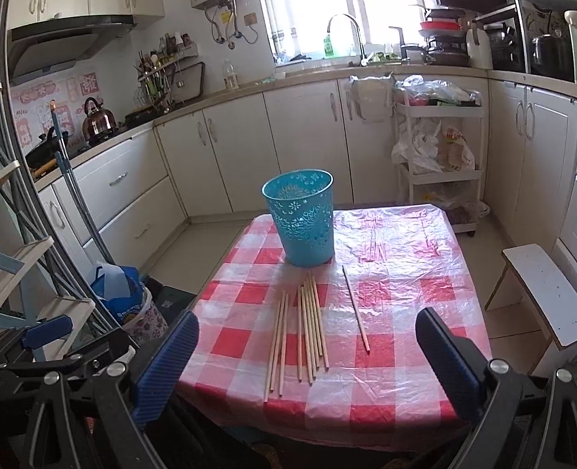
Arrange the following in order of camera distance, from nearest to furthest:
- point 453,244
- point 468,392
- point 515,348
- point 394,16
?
point 468,392 < point 453,244 < point 515,348 < point 394,16

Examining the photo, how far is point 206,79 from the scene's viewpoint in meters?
1.67

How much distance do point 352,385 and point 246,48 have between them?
1957mm

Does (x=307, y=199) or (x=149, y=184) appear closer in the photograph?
(x=307, y=199)

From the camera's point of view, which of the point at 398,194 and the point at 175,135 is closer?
the point at 398,194

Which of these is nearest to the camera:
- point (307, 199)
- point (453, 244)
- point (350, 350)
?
point (350, 350)

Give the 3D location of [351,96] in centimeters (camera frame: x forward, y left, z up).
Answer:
(106.9, -27.7, 62.6)

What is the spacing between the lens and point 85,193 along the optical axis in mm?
989

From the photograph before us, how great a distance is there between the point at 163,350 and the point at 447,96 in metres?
1.07

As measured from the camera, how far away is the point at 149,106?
152.6cm

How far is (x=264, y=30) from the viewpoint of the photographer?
1.42 metres

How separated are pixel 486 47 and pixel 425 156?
2.571ft

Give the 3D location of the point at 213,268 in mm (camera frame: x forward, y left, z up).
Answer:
(1337, 389, -175)

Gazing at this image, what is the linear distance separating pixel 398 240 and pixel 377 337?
24.7cm

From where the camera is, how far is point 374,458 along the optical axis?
45.9 centimetres

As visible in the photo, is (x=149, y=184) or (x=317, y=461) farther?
(x=149, y=184)

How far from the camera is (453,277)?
1.306 ft

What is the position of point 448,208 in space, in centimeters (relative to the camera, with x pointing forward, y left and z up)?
(104.6, -71.9, 12.1)

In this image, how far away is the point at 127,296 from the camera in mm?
782

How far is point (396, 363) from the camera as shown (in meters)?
0.30

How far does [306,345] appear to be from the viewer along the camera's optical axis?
367 mm

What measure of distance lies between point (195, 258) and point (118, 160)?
0.71 metres

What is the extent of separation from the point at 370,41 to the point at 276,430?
6.492 ft
